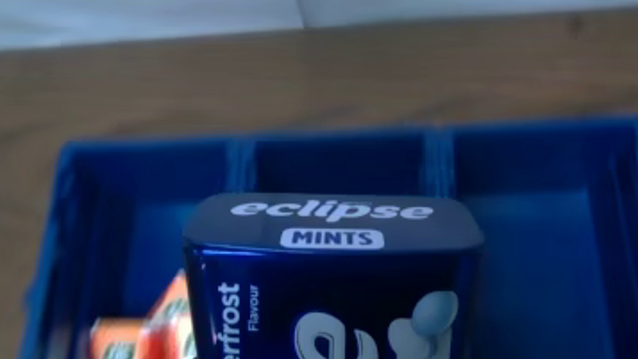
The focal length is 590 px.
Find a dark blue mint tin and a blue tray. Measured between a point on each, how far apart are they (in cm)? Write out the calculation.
Dark blue mint tin: at (333, 275), depth ≈ 6.2 cm
Blue tray: at (583, 336), depth ≈ 31.4 cm
Offset across the image ≈ 15.0 cm
Depth offset = 31.4 - 6.2 = 25.2 cm
Distance = √(offset across the image² + depth offset²) = √(15.0² + 25.2²) = 29.3 cm
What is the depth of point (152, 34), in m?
0.42
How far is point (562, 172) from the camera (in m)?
0.32
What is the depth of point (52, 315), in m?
0.28
